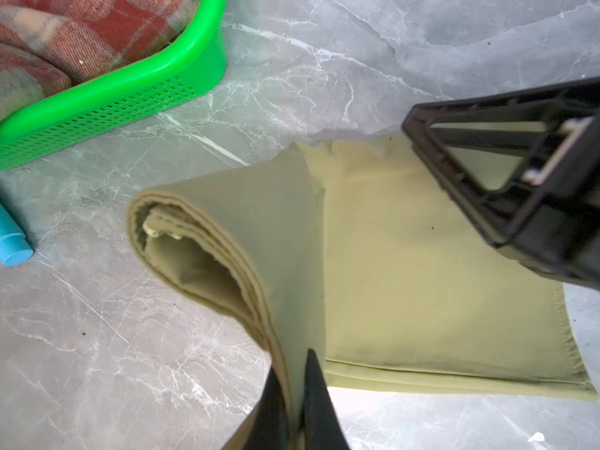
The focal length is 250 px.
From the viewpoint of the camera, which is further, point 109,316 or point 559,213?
point 109,316

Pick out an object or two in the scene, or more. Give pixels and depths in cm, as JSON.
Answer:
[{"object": "plaid skirt", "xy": [2, 47], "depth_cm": 18.8}]

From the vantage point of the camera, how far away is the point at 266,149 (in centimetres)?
25.8

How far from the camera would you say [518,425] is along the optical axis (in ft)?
0.755

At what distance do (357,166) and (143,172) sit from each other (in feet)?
0.749

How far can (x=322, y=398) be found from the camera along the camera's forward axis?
7.0 centimetres

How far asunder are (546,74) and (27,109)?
1.400 feet

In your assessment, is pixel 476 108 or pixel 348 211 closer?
pixel 476 108

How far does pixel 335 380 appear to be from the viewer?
245mm

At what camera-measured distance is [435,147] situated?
5.38 inches

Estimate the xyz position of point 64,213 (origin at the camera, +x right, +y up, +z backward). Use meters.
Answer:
(-0.269, 0.012, -0.282)

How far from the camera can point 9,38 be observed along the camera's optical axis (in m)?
0.191

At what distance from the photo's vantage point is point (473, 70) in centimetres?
23.8

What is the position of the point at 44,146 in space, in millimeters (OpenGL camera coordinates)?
(-259, 75, -248)

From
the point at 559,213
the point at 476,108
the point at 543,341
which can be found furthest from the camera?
the point at 543,341

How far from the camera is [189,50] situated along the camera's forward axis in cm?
16.7

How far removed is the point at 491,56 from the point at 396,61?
85mm

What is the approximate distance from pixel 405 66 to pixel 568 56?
140mm
